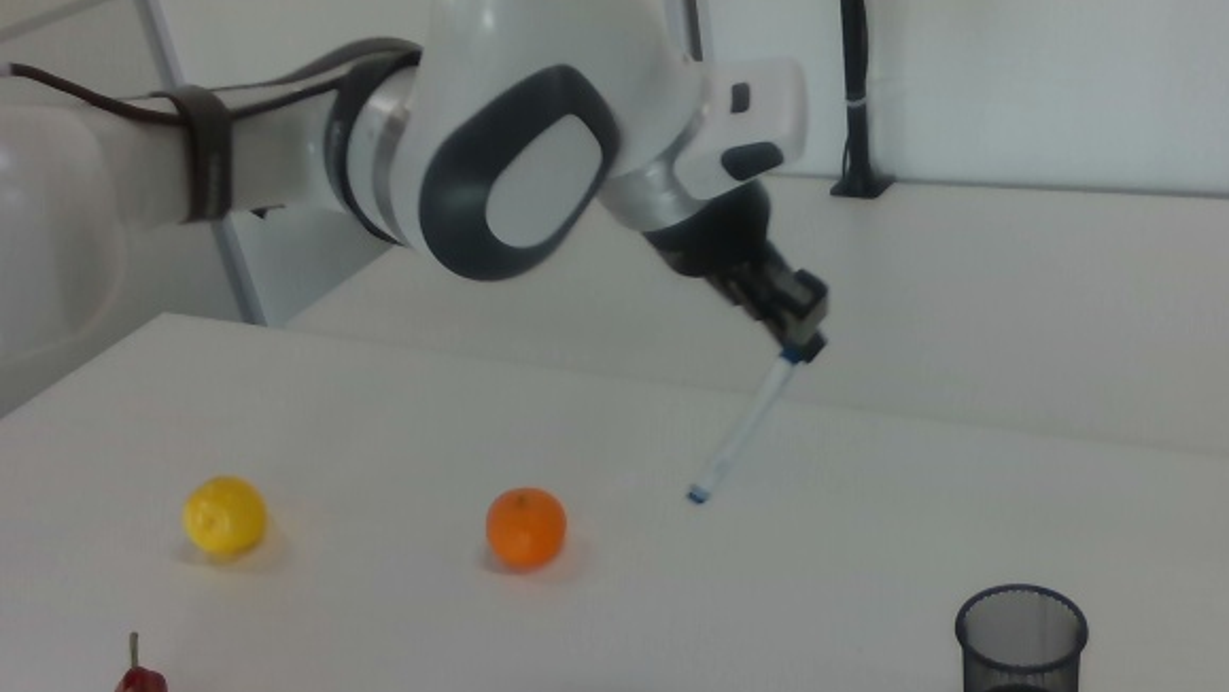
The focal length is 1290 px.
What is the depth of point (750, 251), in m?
0.755
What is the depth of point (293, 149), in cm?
67.1
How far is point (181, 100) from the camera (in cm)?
62.7
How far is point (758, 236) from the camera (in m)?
0.754
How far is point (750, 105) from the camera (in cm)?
68.8
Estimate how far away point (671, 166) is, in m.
0.686
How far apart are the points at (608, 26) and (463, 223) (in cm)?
11.9
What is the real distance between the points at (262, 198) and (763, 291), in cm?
29.3
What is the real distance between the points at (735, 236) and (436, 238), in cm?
19.5
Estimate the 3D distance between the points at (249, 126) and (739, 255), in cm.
27.7
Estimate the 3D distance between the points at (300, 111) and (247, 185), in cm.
4.8
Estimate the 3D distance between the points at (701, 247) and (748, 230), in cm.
3.0
